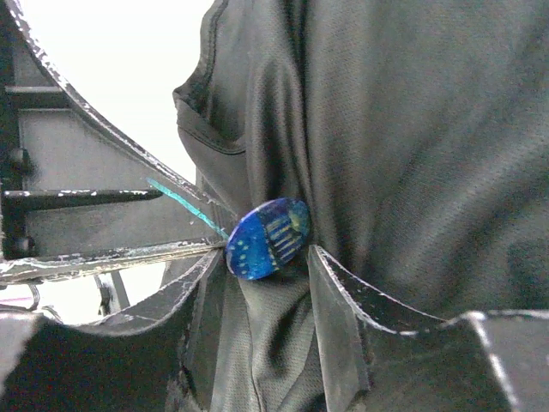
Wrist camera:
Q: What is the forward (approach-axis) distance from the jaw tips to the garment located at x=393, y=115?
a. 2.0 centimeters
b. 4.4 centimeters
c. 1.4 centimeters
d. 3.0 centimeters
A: d.
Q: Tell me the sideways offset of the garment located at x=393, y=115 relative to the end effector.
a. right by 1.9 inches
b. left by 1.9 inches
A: a.
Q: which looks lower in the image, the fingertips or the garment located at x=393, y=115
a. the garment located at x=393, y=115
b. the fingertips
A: b.
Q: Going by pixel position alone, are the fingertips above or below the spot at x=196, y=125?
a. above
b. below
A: b.
